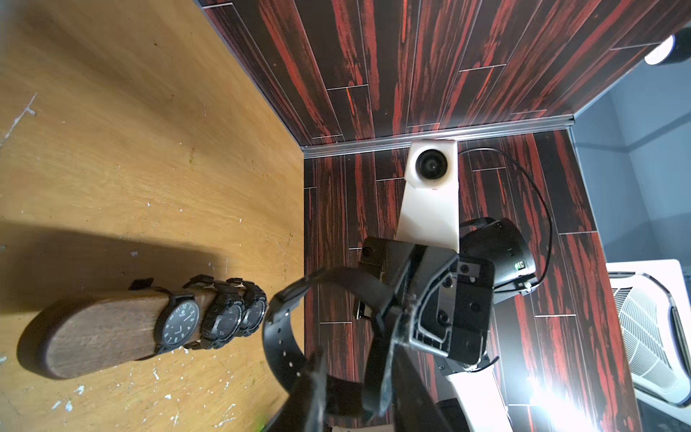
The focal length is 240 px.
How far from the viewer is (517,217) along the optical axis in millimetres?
790

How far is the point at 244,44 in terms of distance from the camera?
1.655ft

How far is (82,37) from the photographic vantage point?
0.795 ft

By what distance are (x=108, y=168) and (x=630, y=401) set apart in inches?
47.62

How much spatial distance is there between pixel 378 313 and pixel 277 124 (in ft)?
2.25

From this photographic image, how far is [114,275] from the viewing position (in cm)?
25.2

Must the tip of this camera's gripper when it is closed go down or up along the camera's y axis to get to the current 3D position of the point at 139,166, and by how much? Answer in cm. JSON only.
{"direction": "up", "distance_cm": 10.9}

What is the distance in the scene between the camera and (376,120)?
792mm

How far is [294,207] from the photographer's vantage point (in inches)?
29.84

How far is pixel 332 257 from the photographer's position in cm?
84.3

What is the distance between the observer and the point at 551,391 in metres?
0.69

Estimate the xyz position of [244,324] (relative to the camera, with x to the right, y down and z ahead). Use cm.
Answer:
(-14.0, 12.7, 31.1)

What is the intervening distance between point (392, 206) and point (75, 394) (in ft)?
2.52

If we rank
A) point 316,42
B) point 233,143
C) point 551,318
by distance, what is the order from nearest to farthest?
point 233,143 < point 316,42 < point 551,318

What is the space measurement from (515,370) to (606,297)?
0.34 meters

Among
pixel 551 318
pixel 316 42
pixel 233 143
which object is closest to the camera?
pixel 233 143

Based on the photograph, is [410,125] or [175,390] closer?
[175,390]

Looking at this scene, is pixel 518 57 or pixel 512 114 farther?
pixel 512 114

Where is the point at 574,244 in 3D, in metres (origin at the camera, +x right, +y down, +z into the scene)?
(0.686, 0.073, 0.751)

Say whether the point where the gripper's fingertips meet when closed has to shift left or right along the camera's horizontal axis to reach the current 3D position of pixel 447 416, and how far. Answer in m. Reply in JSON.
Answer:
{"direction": "right", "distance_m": 0.160}

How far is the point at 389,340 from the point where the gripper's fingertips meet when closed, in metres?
0.02

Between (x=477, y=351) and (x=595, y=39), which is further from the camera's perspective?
(x=595, y=39)

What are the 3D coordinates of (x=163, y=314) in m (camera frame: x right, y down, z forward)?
(-0.164, 0.077, 0.209)

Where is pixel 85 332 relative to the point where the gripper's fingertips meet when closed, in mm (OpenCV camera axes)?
(-177, 20, 64)

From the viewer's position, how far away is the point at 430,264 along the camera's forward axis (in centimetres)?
15.9

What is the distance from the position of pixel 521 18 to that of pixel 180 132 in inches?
25.79

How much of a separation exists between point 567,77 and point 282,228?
0.86m
